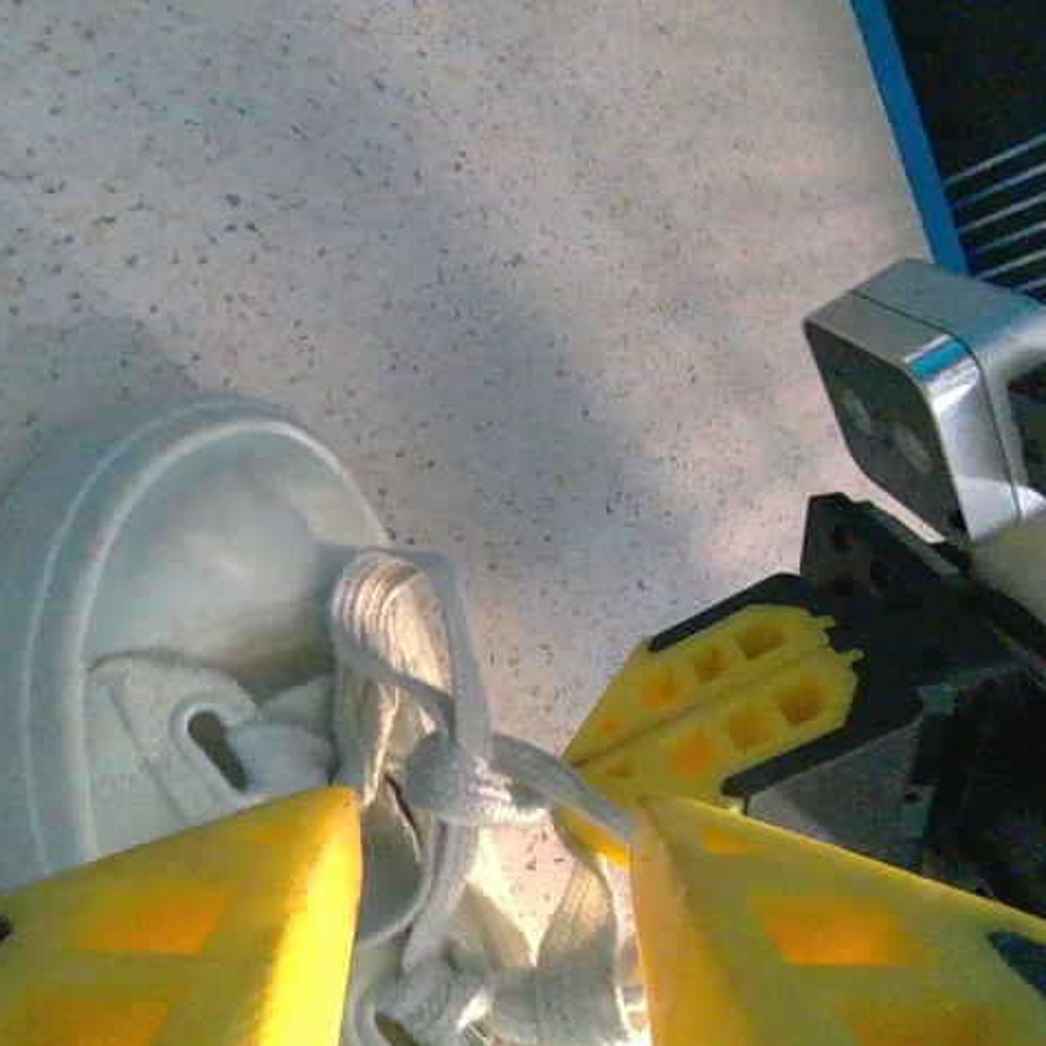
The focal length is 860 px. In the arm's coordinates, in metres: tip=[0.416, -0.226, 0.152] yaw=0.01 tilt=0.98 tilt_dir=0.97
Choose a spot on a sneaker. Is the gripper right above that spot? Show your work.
Sneaker: at (154, 572)
Spot straight below the gripper: (188, 808)
Offset right in the image ≈ -0.012 m
Offset up in the image ≈ 0.043 m
Image right, in the arm's axes = (cos(yaw), sin(yaw)) = (cos(0.01), sin(0.01)) = (1.000, 0.010)
Image up, in the arm's axes = (-sin(yaw), cos(yaw)) = (-0.010, 1.000)
Move = offset right × image right + offset up × image up = -0.012 × (1.000, 0.010) + 0.043 × (-0.010, 1.000) = (-0.012, 0.043) m
Target = tip + move = (0.416, -0.226) + (-0.012, 0.043) = (0.404, -0.183) m
Distance to move = √((-0.012)² + 0.043²) = 0.045 m
Lined up (within 0.02 m)? 0.045 ≥ 0.02, so no
